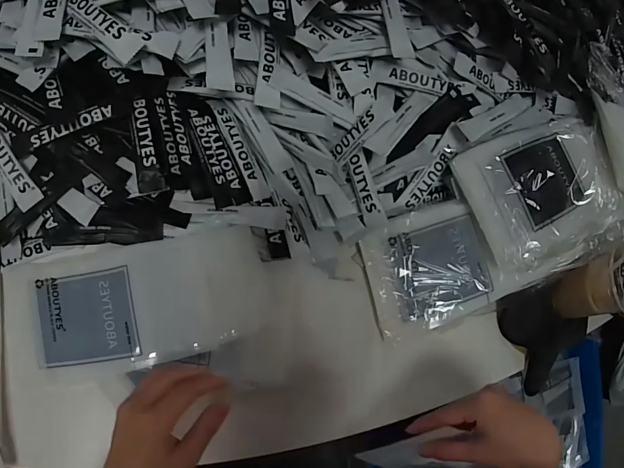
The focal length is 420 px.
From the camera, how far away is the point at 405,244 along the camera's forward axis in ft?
1.381

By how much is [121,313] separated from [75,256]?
2.85 inches

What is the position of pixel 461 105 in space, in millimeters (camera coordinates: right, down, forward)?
(168, -134, 418)

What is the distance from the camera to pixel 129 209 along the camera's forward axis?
37.1 cm

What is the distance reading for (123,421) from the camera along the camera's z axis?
25.9 centimetres

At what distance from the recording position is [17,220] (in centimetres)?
31.8

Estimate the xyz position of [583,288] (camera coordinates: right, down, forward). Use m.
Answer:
(0.368, 0.081, 0.465)

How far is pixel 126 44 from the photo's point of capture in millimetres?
276

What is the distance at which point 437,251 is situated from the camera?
41.7cm

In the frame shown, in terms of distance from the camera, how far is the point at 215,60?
32.0 centimetres

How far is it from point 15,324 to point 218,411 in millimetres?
217

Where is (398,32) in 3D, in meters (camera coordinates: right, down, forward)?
(0.096, -0.201, 0.383)

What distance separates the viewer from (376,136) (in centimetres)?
39.3

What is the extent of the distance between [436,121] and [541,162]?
12.8cm

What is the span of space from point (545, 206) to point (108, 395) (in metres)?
0.461

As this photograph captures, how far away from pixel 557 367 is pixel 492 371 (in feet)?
0.834

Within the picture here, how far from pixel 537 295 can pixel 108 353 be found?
0.489 metres

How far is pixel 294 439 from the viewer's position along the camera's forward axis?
38.2 cm
